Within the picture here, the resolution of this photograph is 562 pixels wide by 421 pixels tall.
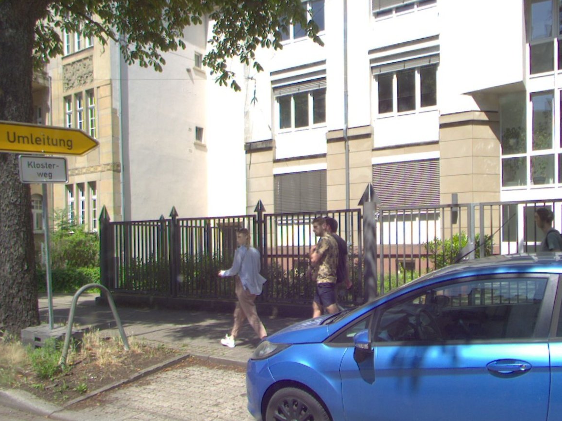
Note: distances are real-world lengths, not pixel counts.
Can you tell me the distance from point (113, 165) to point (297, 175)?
9.58m

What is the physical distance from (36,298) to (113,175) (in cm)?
1541

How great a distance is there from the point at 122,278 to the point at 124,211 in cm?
1025

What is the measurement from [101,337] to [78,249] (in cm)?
1568

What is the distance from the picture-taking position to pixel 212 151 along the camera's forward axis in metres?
26.7

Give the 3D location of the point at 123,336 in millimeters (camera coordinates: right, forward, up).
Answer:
(-2455, 7606, -1915)

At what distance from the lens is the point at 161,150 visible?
948 inches

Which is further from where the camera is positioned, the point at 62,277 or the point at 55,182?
the point at 62,277

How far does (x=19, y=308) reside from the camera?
692 cm

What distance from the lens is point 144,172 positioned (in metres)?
23.2

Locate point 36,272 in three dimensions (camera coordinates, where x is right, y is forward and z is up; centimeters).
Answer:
(-351, 718, -87)

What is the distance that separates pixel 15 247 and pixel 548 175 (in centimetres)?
1345

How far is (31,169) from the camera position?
6370 mm

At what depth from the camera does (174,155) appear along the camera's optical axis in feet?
81.3

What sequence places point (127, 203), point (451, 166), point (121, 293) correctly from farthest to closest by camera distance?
1. point (127, 203)
2. point (451, 166)
3. point (121, 293)

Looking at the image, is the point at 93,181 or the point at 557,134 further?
the point at 93,181

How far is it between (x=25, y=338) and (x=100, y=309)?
497 centimetres

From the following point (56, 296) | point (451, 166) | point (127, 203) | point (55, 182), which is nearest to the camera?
point (55, 182)

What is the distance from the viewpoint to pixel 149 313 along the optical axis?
10494 millimetres

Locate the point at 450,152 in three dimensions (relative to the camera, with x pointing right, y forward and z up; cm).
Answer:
(489, 1341, 162)

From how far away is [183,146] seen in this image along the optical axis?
25.4 metres

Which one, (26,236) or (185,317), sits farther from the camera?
(185,317)

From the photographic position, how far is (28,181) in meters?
6.33
